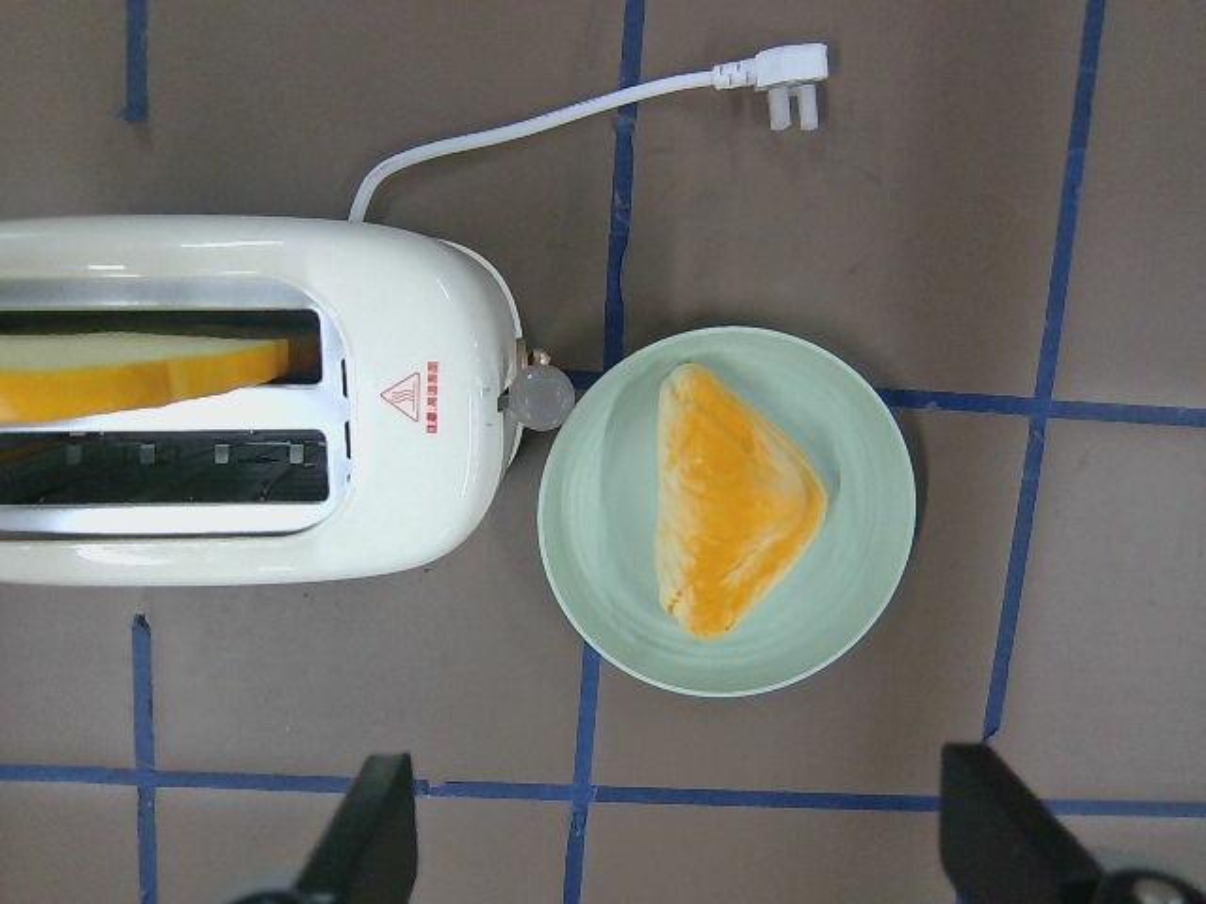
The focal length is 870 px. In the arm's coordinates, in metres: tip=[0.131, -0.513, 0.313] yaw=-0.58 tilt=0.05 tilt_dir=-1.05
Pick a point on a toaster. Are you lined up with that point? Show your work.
Toaster: at (358, 466)
Spot straight below the gripper: (606, 495)
Gap right in the image ≈ -0.093 m
Gap up in the image ≈ 0.038 m
Image right, in the arm's axes = (cos(yaw), sin(yaw)) = (cos(-0.58), sin(-0.58)) = (0.836, -0.548)
Image up, in the arm's axes = (-sin(yaw), cos(yaw)) = (0.548, 0.836)
Move = gap right * image right + gap up * image up = -0.093 * (0.836, -0.548) + 0.038 * (0.548, 0.836) = (-0.057, 0.083) m
Goal = tip + move = (0.131, -0.513) + (-0.057, 0.083) = (0.074, -0.430) m
Distance to move = sqrt((-0.057)^2 + 0.083^2) = 0.101 m
Lined up (within 0.02 m)? 0.101 >= 0.02, so no
